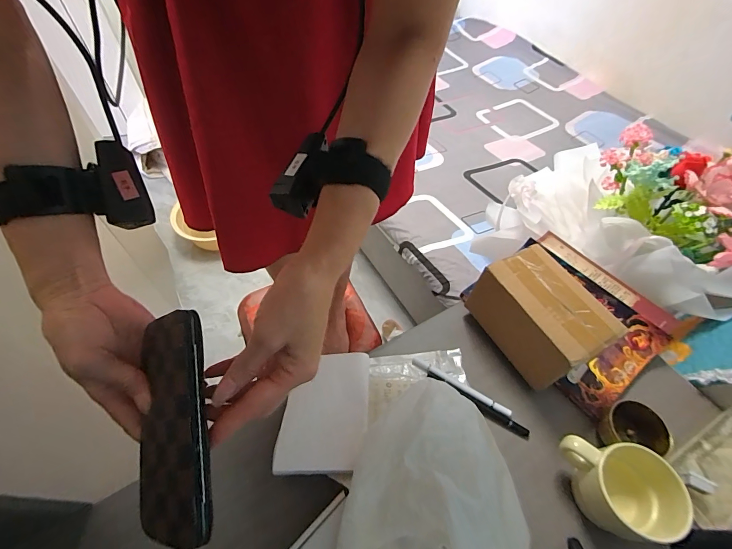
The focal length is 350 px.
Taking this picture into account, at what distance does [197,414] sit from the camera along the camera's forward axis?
234mm

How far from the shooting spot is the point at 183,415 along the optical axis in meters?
0.236

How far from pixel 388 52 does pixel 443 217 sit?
3.244ft

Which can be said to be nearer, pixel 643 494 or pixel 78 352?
pixel 78 352

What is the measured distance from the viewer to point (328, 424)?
1.342 ft

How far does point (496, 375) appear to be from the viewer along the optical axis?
486 millimetres

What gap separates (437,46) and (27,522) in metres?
0.835

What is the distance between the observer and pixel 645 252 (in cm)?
58.7

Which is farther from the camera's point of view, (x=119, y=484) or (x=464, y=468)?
(x=119, y=484)

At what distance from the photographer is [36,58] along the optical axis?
0.860ft

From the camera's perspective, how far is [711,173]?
1.863 feet

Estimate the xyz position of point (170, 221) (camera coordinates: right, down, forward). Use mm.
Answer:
(-816, -219, 1469)

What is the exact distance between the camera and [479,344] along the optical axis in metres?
0.514

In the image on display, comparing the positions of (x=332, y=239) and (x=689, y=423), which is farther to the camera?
(x=689, y=423)

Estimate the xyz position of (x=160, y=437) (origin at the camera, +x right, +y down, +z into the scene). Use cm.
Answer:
(-14.6, 11.6, 24.9)

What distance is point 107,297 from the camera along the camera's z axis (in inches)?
11.18

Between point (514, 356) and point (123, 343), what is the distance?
43.6 cm

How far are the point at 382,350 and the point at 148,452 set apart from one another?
0.990 ft

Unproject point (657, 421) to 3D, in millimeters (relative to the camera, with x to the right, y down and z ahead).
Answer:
(344, 173, 414)

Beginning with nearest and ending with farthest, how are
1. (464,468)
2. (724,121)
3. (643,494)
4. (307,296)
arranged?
(307,296) → (464,468) → (643,494) → (724,121)

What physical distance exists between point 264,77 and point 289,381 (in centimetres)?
32.7

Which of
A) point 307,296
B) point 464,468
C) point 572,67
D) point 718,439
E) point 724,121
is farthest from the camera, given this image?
point 572,67

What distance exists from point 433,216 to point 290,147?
820mm
